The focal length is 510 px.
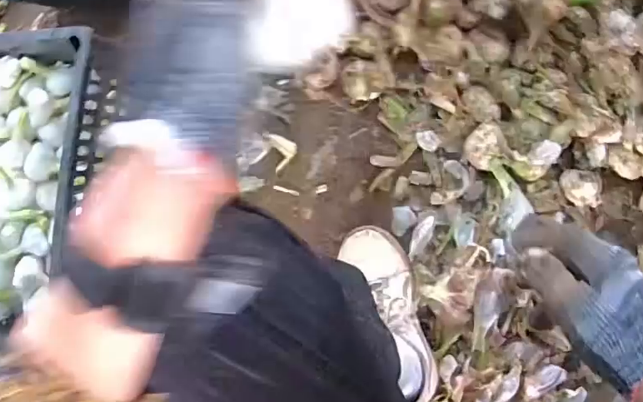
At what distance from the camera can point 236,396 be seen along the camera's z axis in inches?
12.50

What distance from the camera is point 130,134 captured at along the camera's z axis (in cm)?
19.0

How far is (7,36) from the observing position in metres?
0.548

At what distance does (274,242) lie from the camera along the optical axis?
362 millimetres

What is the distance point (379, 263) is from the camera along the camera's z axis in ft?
2.072

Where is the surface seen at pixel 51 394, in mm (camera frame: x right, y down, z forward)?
(-125, 88, 200)

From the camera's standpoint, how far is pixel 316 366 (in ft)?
1.073

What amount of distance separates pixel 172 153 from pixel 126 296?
0.067 metres

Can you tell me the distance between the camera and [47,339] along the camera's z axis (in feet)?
0.661

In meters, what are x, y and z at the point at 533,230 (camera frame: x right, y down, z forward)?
(0.142, 0.016, 0.321)

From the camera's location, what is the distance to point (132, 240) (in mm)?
202

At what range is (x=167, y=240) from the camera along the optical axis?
0.699 feet

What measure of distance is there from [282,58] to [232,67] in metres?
0.030

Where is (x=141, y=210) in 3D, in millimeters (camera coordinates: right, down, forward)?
(-73, 3, 199)
